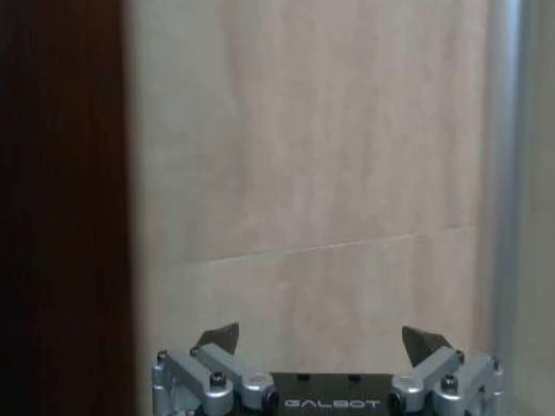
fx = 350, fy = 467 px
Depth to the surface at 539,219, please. 0.50 meters.
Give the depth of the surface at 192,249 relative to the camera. 0.31 meters.
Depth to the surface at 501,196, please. 0.52 meters.
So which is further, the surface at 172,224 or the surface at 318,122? The surface at 318,122.
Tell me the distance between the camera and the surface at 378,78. 0.41 meters.
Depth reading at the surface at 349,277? 0.40 meters.
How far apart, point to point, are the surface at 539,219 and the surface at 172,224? 0.53 meters.
